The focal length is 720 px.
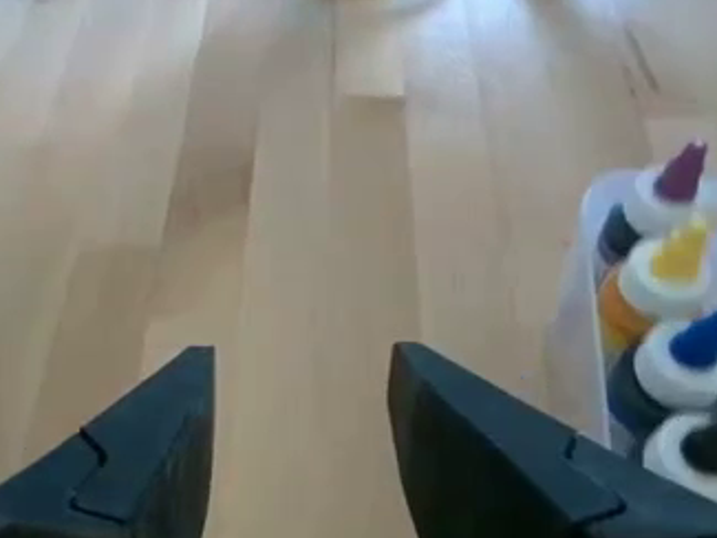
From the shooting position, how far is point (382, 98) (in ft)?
1.537

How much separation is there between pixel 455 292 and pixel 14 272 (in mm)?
242

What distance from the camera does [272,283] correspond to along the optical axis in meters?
0.382

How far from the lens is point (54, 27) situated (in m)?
0.508

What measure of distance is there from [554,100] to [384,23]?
0.132m

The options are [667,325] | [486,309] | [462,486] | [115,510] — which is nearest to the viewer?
[115,510]

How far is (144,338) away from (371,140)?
7.36 inches

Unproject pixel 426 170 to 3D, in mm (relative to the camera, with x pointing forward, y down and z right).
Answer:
(433, -58, 38)

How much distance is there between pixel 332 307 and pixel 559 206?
0.144 metres

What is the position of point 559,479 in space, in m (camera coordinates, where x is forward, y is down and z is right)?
(0.070, 0.019, 0.018)

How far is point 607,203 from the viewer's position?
1.049 ft

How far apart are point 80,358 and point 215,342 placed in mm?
70

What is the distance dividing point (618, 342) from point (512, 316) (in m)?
0.092

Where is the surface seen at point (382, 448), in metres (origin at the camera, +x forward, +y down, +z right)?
(0.333, 0.082, 0.010)

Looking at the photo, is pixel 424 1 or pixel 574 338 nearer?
pixel 574 338

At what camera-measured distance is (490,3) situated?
0.530 m

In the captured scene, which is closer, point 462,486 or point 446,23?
point 462,486

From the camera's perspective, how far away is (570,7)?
52.7 centimetres

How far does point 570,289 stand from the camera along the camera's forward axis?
0.370 m

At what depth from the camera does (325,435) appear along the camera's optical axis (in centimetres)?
33.5

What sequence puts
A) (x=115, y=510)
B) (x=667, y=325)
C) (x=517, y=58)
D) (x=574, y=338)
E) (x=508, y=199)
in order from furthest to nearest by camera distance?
(x=517, y=58) > (x=508, y=199) > (x=574, y=338) > (x=667, y=325) > (x=115, y=510)

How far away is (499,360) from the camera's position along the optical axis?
1.189 feet

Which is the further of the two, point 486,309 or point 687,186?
point 486,309
